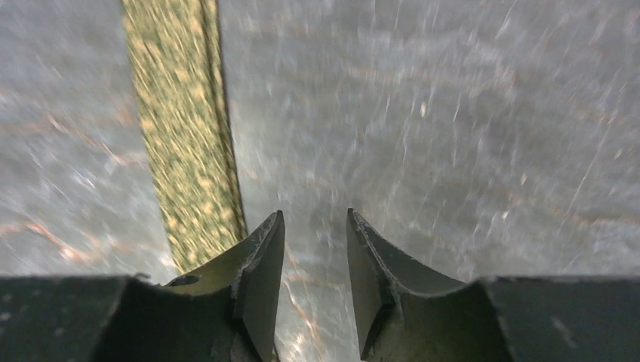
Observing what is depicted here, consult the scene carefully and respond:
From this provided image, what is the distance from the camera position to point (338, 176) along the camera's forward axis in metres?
0.196

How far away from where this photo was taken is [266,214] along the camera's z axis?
19.7cm

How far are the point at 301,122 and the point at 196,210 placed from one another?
0.266ft

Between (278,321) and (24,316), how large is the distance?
182 mm

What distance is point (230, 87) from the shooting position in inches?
7.70

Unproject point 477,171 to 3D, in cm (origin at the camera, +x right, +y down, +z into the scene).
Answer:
(9.5, -0.6, 19.4)

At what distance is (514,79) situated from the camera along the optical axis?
7.56 inches

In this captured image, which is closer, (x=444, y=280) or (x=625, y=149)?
(x=444, y=280)

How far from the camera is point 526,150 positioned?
7.60 inches

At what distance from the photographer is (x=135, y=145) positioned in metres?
0.197

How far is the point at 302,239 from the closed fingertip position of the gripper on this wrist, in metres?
0.051

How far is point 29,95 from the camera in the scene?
0.198 metres

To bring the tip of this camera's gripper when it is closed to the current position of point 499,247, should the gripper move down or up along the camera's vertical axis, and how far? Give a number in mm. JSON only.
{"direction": "down", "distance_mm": 23}

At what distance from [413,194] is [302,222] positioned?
0.068m

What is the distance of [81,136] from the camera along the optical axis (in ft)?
0.650

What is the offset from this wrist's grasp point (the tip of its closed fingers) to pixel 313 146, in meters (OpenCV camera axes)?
(-0.001, -0.038, 0.046)

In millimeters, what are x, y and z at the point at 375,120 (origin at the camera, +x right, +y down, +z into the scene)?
(34, -37, 194)

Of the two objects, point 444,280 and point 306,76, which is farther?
point 306,76

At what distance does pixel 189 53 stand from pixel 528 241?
231 mm

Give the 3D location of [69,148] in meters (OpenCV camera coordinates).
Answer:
(-0.153, -0.021, 0.198)

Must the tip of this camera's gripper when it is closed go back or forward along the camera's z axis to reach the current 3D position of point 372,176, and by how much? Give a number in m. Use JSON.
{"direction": "forward", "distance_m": 0.046}

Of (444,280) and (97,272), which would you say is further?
(97,272)

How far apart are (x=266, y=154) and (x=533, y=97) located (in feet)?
0.535

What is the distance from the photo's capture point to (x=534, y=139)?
19.3 cm

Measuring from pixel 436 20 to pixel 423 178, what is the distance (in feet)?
0.308
